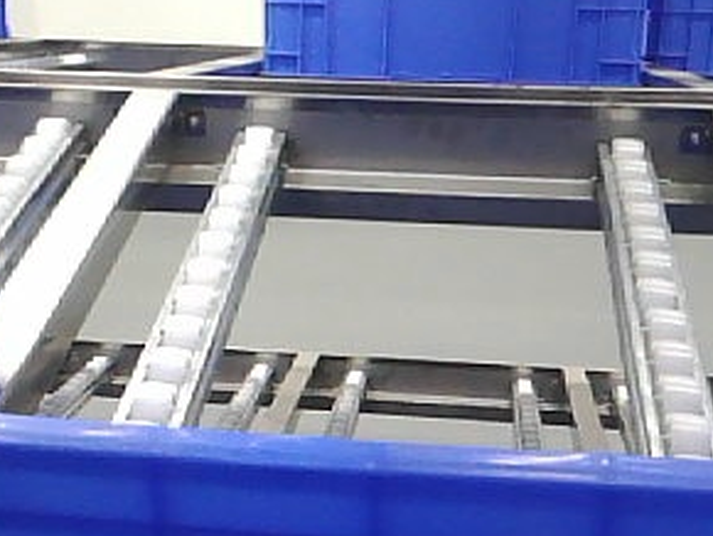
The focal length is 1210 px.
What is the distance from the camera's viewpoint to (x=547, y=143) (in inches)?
40.56

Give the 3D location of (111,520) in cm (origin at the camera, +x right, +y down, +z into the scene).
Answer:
(-7.9, 8.1, 38.4)

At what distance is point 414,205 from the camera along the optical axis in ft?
3.370

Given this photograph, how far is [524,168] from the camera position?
3.407ft

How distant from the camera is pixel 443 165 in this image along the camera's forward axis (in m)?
1.045

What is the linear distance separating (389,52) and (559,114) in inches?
16.70

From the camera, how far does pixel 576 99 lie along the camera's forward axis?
1.032 metres

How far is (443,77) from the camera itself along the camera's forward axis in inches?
55.46

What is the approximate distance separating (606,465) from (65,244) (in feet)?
1.678

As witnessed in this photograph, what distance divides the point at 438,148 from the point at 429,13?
0.397 metres

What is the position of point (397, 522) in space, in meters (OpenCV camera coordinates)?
(0.013, 0.079, 0.374)

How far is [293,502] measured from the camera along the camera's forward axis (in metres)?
0.373

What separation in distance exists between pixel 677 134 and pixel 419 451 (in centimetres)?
70.9

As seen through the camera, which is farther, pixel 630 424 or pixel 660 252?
pixel 660 252

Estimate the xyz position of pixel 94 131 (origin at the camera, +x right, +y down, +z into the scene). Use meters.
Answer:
(-0.224, -0.116, 1.035)

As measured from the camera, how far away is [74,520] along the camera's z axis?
1.267 feet

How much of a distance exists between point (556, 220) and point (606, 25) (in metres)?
0.441

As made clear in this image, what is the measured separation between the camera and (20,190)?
917 mm

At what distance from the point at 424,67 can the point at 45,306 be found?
77.2 centimetres
